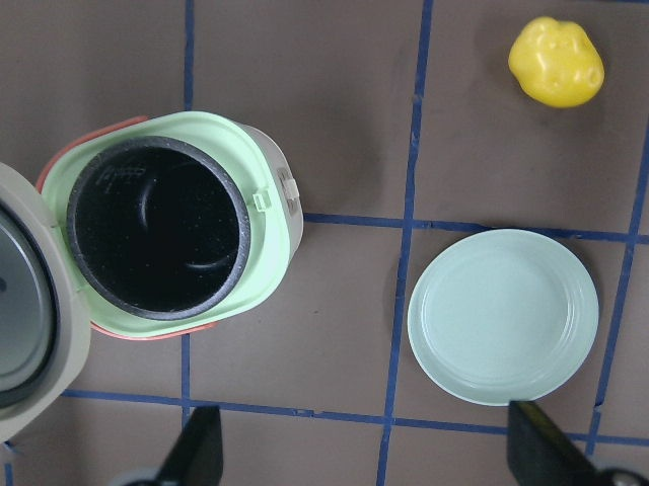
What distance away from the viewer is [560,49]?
429 mm

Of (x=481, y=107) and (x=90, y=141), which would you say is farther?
(x=481, y=107)

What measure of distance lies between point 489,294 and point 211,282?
0.983ft

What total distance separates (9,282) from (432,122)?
404 mm

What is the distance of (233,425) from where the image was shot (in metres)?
0.582

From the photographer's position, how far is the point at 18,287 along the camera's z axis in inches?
13.17

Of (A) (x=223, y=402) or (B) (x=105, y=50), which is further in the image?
(A) (x=223, y=402)

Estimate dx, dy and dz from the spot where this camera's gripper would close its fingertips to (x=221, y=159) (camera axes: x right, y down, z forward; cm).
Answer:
(-9.4, -12.2, 19.9)

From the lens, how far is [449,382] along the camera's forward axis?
53.5 cm

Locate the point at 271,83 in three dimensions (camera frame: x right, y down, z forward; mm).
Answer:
(-63, -166, 497)

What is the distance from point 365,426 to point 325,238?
238mm

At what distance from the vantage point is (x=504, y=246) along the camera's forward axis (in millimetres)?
502

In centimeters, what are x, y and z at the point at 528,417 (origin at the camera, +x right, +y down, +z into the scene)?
(5.6, 5.1, 13.3)

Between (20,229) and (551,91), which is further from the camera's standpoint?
(551,91)

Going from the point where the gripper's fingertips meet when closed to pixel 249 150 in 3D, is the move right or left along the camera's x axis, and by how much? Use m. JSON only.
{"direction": "left", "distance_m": 0.073}

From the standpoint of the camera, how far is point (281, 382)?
56.5 centimetres

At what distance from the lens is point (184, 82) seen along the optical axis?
0.502m

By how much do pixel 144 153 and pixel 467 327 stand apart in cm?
37.9

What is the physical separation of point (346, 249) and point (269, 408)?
8.72 inches

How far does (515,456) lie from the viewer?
0.142 metres

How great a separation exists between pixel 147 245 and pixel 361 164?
0.768 ft

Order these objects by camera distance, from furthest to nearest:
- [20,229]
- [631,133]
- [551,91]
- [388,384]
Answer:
[388,384] > [631,133] > [551,91] > [20,229]

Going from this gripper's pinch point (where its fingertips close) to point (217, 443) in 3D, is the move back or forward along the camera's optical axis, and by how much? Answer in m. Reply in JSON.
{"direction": "back", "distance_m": 0.018}

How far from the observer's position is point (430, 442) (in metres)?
0.567

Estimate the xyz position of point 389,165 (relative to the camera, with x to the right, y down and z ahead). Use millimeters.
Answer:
(64, -80, 506)

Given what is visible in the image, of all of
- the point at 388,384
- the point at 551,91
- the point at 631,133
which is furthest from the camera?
the point at 388,384

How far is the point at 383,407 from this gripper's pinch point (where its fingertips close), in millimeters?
431
